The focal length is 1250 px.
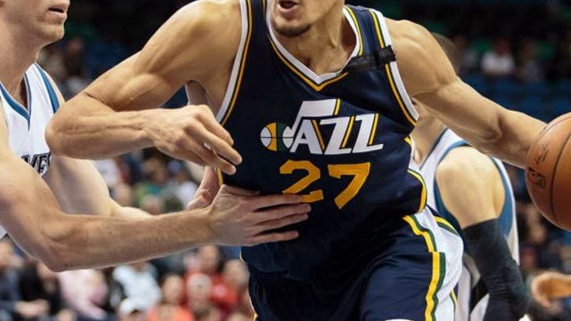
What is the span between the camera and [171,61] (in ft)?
12.4

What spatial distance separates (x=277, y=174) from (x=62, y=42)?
38.0 feet

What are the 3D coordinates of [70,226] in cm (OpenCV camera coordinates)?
(-63, 19, 363)

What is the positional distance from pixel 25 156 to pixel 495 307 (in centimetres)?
206

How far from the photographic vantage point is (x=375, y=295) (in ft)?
13.0

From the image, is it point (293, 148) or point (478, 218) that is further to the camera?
point (478, 218)

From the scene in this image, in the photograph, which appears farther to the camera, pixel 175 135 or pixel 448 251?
pixel 448 251

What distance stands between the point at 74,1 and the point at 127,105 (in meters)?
13.6

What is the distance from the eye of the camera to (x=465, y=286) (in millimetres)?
5283

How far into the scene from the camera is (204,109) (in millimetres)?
3329

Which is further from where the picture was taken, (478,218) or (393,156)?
(478,218)

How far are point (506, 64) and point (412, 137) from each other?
1243cm

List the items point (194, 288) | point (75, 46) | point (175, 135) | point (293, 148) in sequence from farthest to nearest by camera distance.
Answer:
point (75, 46)
point (194, 288)
point (293, 148)
point (175, 135)

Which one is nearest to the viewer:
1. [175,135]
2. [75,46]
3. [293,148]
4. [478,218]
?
[175,135]

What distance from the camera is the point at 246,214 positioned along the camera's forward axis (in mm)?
3747

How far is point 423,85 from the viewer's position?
163 inches

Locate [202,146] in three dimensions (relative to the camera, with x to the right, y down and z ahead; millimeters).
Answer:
(-220, -37, 3317)

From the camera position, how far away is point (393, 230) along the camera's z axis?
4.11m

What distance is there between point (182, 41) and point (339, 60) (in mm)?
538

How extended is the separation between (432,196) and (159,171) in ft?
23.6

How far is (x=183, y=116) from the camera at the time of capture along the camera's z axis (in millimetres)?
3319

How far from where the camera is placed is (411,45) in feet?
13.4

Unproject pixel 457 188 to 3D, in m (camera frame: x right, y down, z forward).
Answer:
(0.68, 0.11, 4.97)
